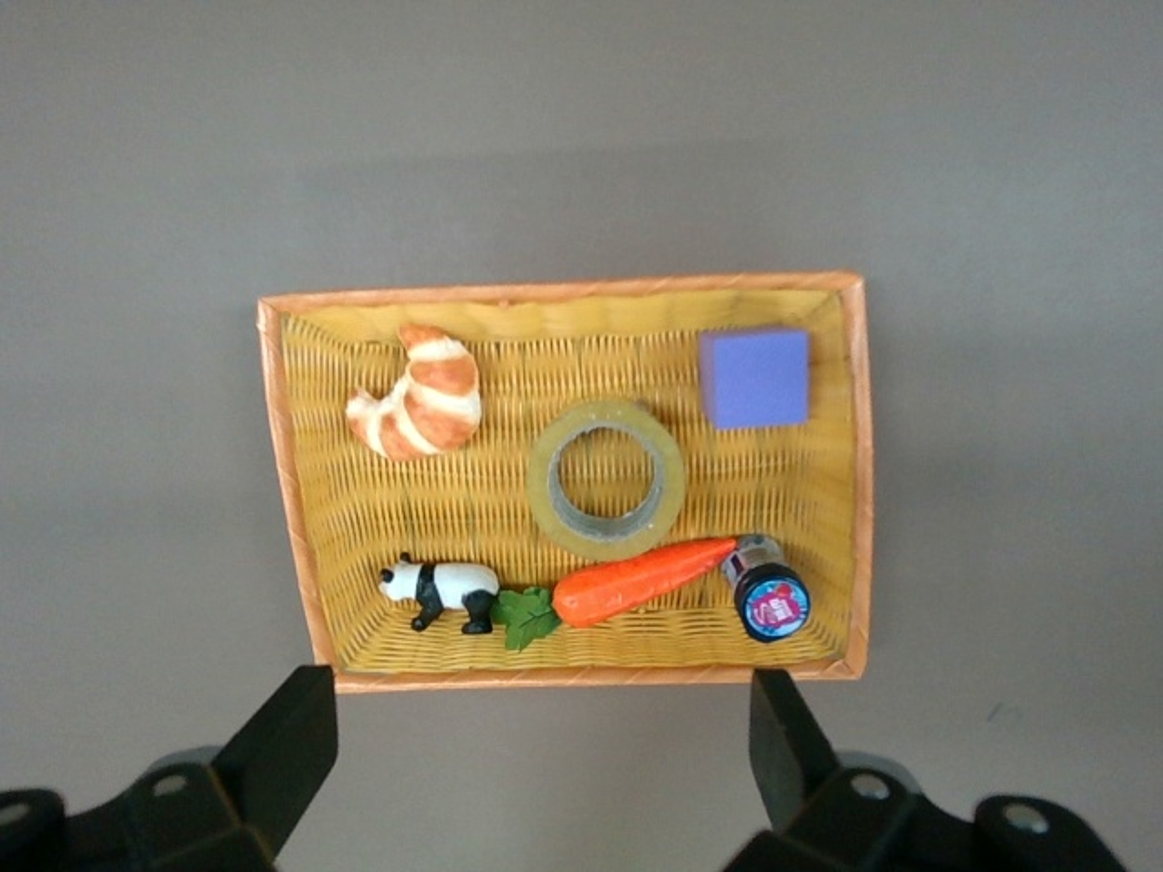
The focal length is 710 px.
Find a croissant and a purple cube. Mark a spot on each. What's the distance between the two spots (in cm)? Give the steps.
Croissant: pixel (429, 413), depth ≈ 47.8 cm
Purple cube: pixel (753, 371), depth ≈ 45.4 cm
Difference across the image ≈ 21.5 cm
Depth difference = 47.8 - 45.4 = 2.4 cm
Total distance = √(difference across the image² + depth difference²) = √(21.5² + 2.4²) = 21.6 cm
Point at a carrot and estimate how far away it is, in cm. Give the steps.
Position in the image: (591, 594)
Edge pixels: (556, 609), (725, 538)
Span in the image = √((725 - 556)² + (609 - 538)²) = 183 px
True span ≈ 13.6 cm
Distance = focal length · true span / span in the image = 710 · 13.6 / 183 = 52.8 cm
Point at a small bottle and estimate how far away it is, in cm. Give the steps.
Position in the image: (773, 604)
Edge pixels: (734, 599), (797, 574)
Span in the image = √((797 - 734)² + (599 - 574)²) = 68 px
True span ≈ 4.4 cm
Distance = focal length · true span / span in the image = 710 · 4.4 / 68 = 45.9 cm
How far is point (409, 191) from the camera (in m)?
0.500
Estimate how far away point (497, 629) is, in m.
0.543
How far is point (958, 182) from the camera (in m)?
0.493
